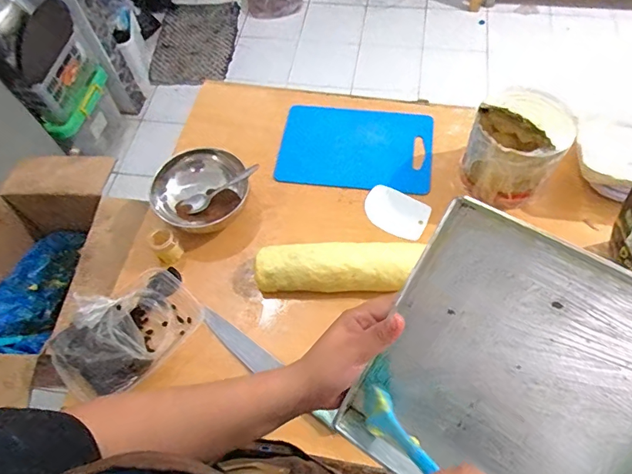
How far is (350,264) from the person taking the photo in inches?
27.09

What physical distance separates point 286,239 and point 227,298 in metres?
0.150

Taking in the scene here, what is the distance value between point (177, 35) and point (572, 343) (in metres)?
2.286

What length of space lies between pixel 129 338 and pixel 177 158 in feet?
1.111

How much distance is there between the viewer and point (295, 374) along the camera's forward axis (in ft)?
1.226

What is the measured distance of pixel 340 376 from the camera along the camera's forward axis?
1.164ft

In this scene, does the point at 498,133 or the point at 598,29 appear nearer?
the point at 498,133

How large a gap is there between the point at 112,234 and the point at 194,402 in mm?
566

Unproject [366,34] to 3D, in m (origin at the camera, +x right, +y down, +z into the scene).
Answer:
(0.242, -0.955, 2.171)

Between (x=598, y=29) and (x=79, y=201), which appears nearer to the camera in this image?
(x=79, y=201)

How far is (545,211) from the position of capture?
785 mm

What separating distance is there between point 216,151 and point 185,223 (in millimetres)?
139

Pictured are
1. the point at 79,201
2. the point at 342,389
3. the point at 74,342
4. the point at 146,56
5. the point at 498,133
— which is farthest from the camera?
the point at 146,56

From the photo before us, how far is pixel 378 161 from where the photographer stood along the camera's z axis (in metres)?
0.868

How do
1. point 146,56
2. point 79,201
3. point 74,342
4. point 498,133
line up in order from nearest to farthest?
1. point 74,342
2. point 498,133
3. point 79,201
4. point 146,56

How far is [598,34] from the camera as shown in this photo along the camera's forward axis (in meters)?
2.143

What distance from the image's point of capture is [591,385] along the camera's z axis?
0.333m

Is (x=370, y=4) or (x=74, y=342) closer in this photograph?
(x=74, y=342)

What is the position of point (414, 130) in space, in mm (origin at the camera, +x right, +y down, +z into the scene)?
(198, -210, 892)

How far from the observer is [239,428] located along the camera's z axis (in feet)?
1.222

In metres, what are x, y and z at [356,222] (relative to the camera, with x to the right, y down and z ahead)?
(0.076, -0.024, 0.816)

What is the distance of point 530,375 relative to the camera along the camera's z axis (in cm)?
35.0

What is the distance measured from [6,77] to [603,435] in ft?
5.569
